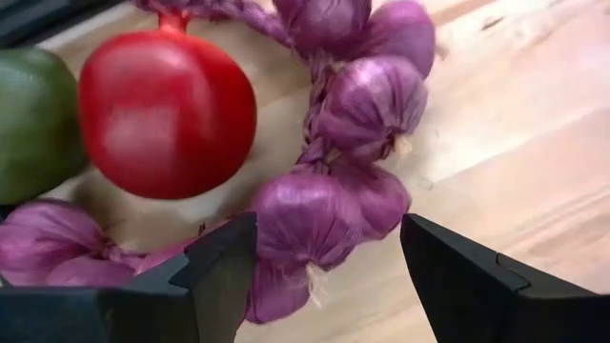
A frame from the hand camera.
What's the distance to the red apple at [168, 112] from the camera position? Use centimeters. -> 12.2 centimeters.
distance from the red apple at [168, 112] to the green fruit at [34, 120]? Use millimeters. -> Looks like 79 millimeters.
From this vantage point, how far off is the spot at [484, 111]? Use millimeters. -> The depth is 190 millimeters.
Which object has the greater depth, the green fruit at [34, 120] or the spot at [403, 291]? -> The spot at [403, 291], I'd say.
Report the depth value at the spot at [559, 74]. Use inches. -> 7.4 inches, roughly.
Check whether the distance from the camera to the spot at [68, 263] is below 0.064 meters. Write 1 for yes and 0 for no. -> 0
